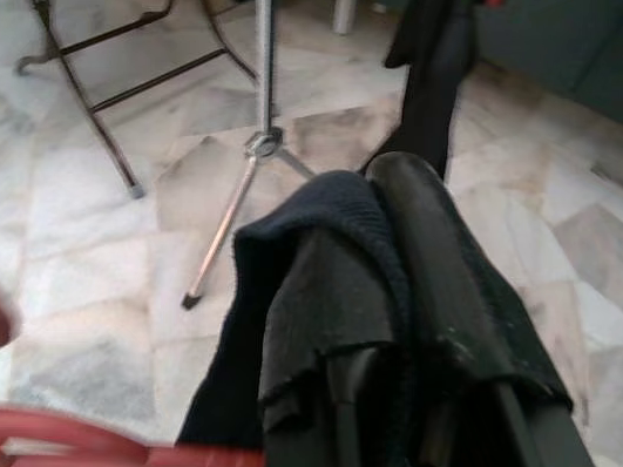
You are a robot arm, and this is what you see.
If I'm looking through this camera, how far away is the spot at pixel (197, 134)? Give it in centimetres. Answer: 127.5 cm
Depth reading at the spot at pixel (12, 414)? Give it in centimetres. Answer: 17.9 cm
Checking: how far is the spot at pixel (56, 208) from my camera right now? Give it in centimetres. Answer: 108.8 cm
The spot at pixel (134, 302) and the spot at pixel (38, 228): distance? Give it in centimetres. Answer: 29.9 cm
Give me the depth of the spot at pixel (185, 273). Give it in centimetres. Answer: 102.0 cm
What's the camera depth reading for the spot at pixel (134, 302)? Give it in centimetres. Answer: 97.2 cm
Could you estimate how far the spot at pixel (38, 228) is from the camera? Give it in centimetres. Answer: 105.3 cm
i need the depth for the spot at pixel (136, 451)
Give it in centimetres. Answer: 18.5 cm
